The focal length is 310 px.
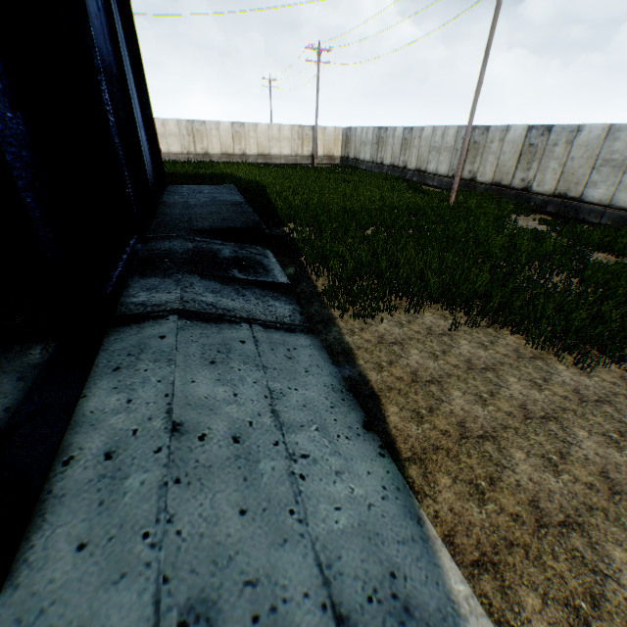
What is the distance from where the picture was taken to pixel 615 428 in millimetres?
3895

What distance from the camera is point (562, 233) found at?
35.8ft

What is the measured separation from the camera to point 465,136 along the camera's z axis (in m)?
13.7

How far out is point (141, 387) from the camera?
328 centimetres

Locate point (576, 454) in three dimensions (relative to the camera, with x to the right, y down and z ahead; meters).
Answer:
(2.98, 1.59, 3.55)

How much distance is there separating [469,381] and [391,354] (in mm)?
1181

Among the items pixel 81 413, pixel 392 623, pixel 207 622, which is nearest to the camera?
pixel 207 622

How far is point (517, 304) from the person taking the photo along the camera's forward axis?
591 cm

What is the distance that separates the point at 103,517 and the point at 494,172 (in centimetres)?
2131

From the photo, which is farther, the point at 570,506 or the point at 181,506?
the point at 570,506

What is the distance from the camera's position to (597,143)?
12.9 metres

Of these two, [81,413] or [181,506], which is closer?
[181,506]

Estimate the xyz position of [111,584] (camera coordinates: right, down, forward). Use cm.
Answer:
(-120, 161, 186)

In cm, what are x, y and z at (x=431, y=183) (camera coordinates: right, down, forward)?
(838, -921, 2225)

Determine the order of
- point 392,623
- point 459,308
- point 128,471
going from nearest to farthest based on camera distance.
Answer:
1. point 392,623
2. point 128,471
3. point 459,308

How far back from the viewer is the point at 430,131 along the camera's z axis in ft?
71.3

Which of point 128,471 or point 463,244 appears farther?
point 463,244

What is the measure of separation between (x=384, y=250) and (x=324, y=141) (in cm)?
3070

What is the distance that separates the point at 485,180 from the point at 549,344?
635 inches

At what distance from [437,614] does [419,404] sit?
86.7 inches

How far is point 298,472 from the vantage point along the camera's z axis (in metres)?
2.87

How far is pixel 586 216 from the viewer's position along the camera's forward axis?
13.5 m

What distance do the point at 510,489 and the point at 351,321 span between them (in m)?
3.43
